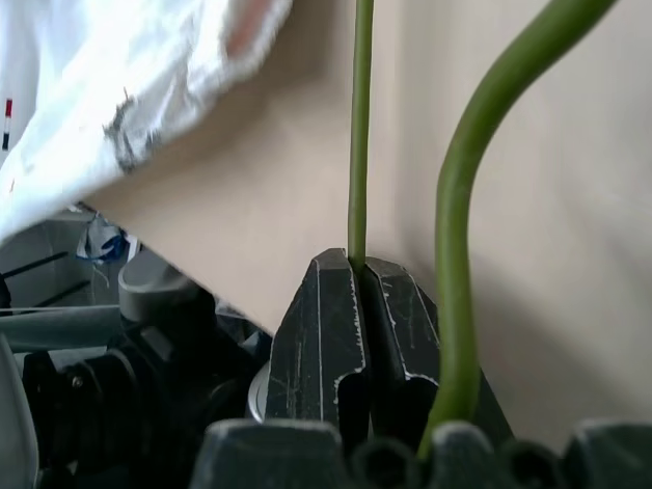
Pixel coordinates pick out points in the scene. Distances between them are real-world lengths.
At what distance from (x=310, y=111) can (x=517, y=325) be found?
7.4 centimetres

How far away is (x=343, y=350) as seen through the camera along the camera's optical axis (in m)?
0.06

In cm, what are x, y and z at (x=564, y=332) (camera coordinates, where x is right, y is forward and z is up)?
(5.1, 8.8, -1.9)

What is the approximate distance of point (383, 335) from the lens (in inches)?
2.60

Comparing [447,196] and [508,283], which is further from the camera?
[508,283]

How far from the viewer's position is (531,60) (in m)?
0.05

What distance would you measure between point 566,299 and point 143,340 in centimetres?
30.1

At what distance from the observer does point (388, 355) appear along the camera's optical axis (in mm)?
63

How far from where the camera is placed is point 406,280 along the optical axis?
7.4 cm

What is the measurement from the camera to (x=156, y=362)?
0.29 metres

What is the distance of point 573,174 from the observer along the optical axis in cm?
8.6

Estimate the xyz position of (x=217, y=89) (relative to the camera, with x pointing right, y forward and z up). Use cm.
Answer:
(-2.8, 10.5, 4.0)

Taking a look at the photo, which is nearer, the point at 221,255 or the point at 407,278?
the point at 407,278

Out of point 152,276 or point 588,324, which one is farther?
point 152,276

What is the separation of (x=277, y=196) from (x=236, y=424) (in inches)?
3.01

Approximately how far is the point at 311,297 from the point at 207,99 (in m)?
0.07

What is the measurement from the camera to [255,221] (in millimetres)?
123
